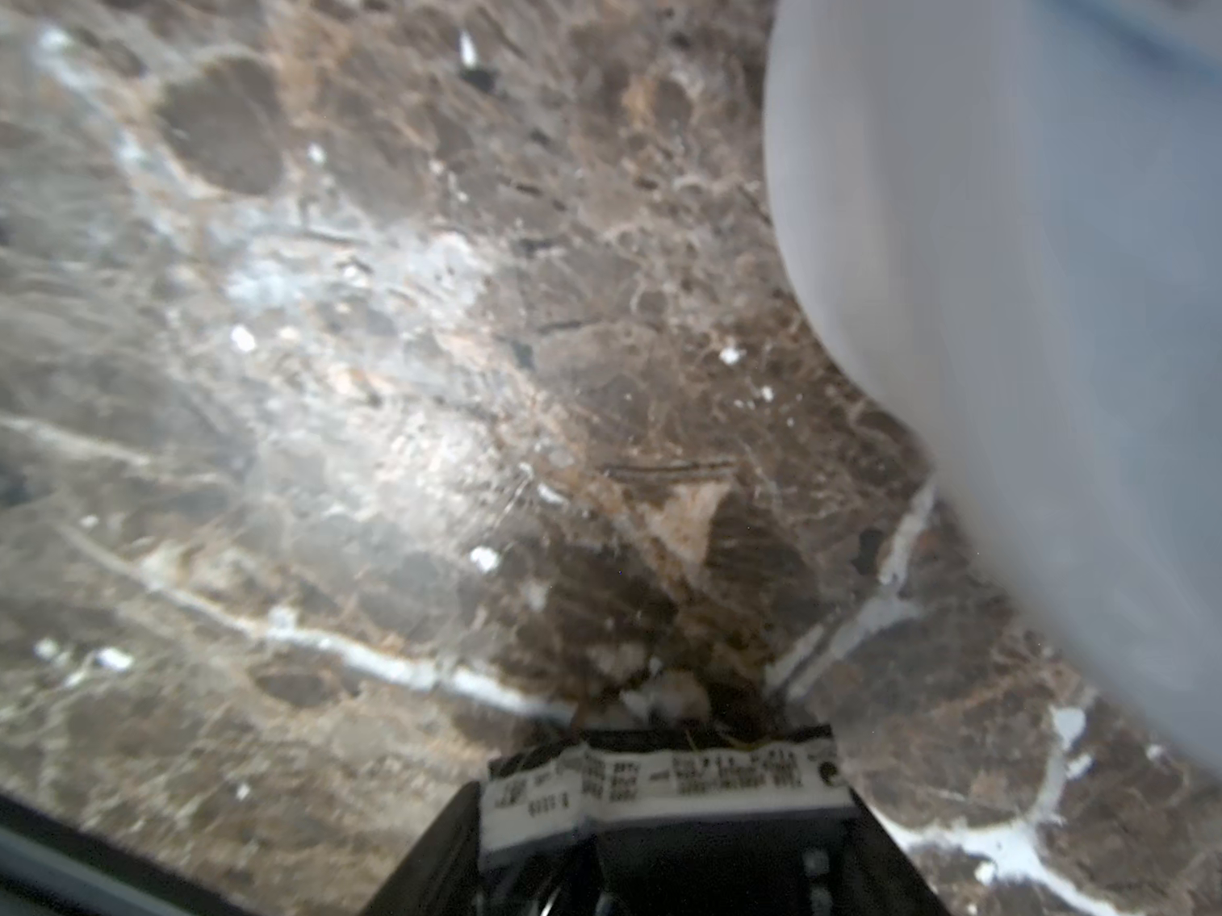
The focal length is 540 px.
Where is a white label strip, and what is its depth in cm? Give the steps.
Position in the image: (587, 792)
Endpoints: (480, 805), (837, 763)
Size in the image = √((837 − 480)² + (805 − 763)²) = 359 px
True size ≈ 5.5 cm
Distance from the camera = focal length × true size ÷ size in the image = 540 × 5.5 ÷ 359 = 8.3 cm
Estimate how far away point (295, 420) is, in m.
0.088
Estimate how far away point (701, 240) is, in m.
0.081
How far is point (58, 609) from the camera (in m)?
0.097
